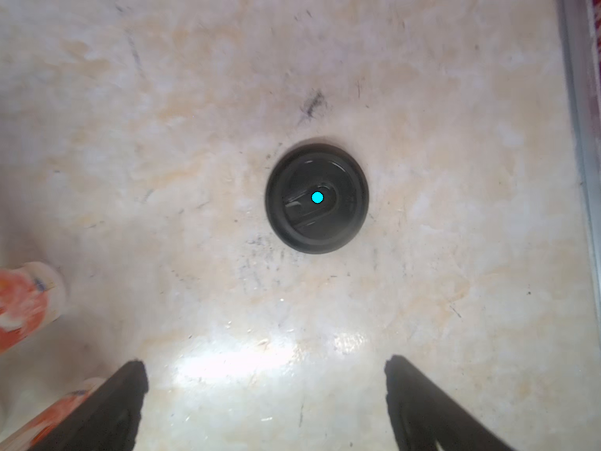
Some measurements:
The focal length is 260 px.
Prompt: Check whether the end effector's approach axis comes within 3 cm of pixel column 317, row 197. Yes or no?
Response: No.

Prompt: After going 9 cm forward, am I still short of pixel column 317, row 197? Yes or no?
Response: Yes.

